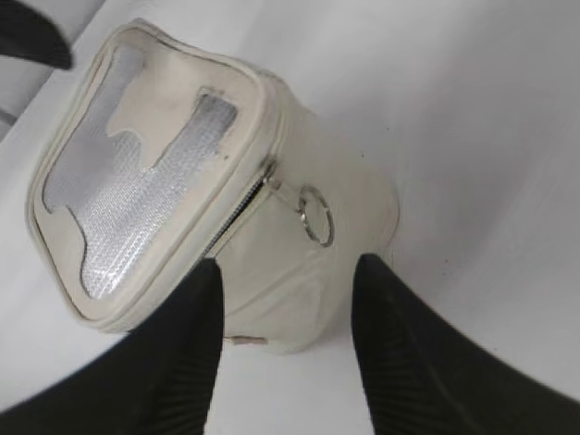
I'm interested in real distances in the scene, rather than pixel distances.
dist pixel (x=517, y=104) to pixel (x=412, y=336)? Tell me briefly.
~19.4 cm
dist pixel (x=411, y=200) to pixel (x=442, y=181)? Tell me briefly.
~1.9 cm
dist pixel (x=414, y=261) to pixel (x=236, y=26)? Tell me briefly.
~26.7 cm
Going by depth from the camera, is pixel (x=236, y=26) the nearer one relative to pixel (x=442, y=181)?
No
Is pixel (x=517, y=104) at less than 10 cm from the camera?
No
What's the camera depth reading for pixel (x=340, y=41)? Tell me briefly.
The depth is 31.3 cm.
